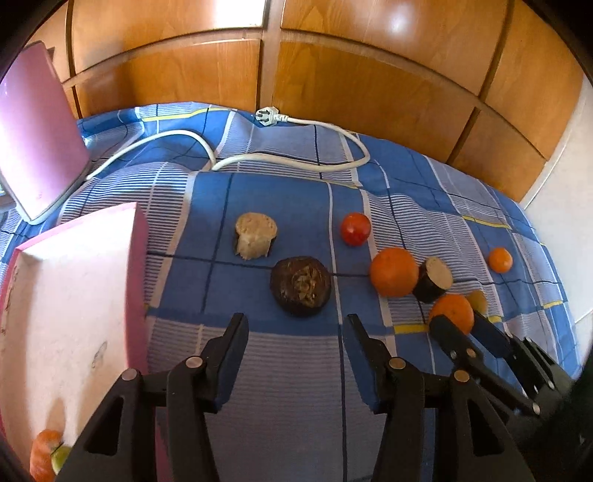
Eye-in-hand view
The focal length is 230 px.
[request] How much deeper does the plug at (267, 115) sit in the image than the pink-rimmed tray at (135, 260) (cm)?
[reply] 17.0
[request] Which is further into the scene, the dark round fruit at (300, 286) or the surface at (176, 168)?
[reply] surface at (176, 168)
[request] What depth does the camera see the beige-cut stub at (256, 235) at (cm)?
[reply] 15.7
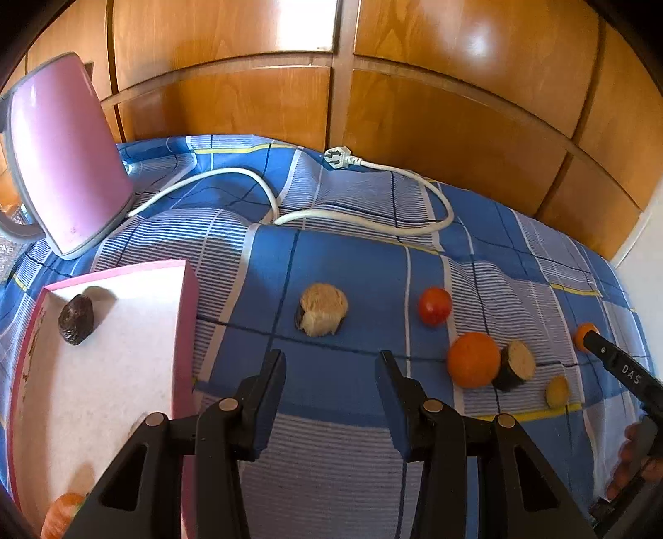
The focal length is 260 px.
[request] How much deeper does the surface at (140, 225) sit in the image than the surface at (153, 328) (cm)?
[reply] 5.0
[request] Which is further into the scene, the pink-rimmed white tray at (185, 315) or the small red tomato at (434, 306)?
[reply] small red tomato
[request] What depth does the camera see the surface at (502, 421) at (cm)?
[reply] 6.2
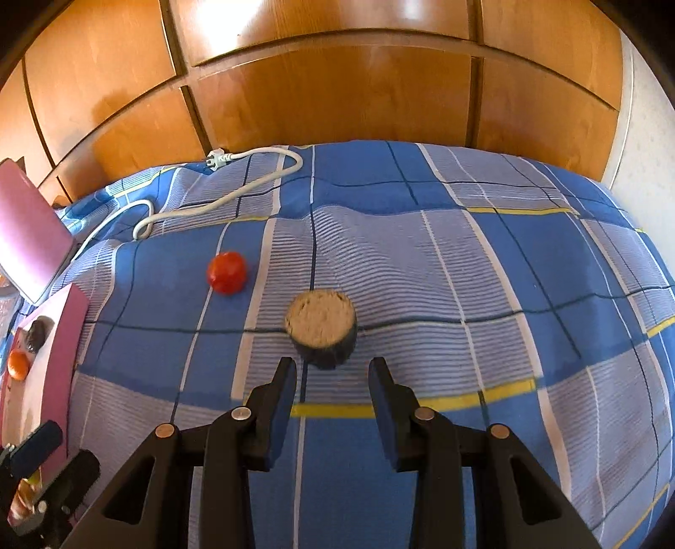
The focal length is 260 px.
[request] Which is further into the scene, the surface at (463, 166) or the checked bedspread at (484, 338)?
[reply] surface at (463, 166)
[request] What depth does the camera see the surface at (359, 226) at (cm)?
[reply] 19.0
